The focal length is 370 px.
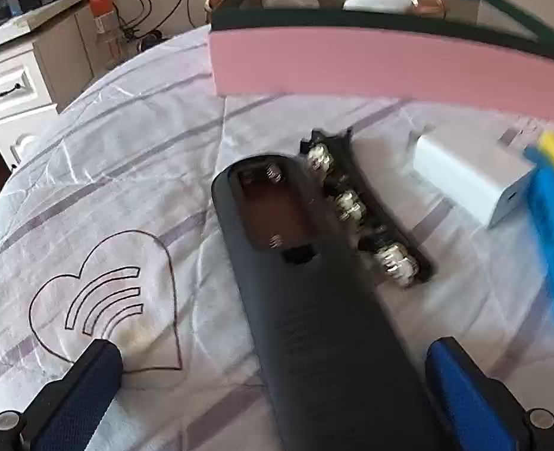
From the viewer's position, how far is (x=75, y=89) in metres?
0.926

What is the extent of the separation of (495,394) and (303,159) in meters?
0.131

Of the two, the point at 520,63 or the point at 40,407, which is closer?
the point at 40,407

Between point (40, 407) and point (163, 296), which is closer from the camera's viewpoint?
point (40, 407)

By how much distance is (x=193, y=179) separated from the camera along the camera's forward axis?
6.61 inches

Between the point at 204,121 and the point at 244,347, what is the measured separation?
0.466 feet

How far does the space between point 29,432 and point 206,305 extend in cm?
7.3

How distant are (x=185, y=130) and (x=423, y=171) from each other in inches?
5.10

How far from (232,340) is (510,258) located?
0.377 feet

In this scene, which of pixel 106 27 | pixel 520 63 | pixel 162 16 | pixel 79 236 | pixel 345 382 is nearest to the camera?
pixel 345 382

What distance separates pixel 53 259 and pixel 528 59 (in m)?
0.297

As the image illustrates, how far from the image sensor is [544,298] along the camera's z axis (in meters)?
0.114

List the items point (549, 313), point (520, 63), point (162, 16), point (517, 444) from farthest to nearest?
point (162, 16) > point (520, 63) > point (549, 313) > point (517, 444)

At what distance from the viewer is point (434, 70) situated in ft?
0.674

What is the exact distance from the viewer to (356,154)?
0.586 ft

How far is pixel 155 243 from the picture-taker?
0.460 feet

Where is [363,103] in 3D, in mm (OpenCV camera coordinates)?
(54, -76, 216)

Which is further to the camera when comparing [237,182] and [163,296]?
[237,182]

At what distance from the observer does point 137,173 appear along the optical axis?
173mm

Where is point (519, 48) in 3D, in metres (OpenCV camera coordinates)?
(0.160, -0.118, 0.182)

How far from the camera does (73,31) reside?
86.6 centimetres

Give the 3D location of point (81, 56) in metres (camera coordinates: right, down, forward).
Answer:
(-0.599, -0.526, 0.933)

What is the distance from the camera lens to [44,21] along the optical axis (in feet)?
2.351
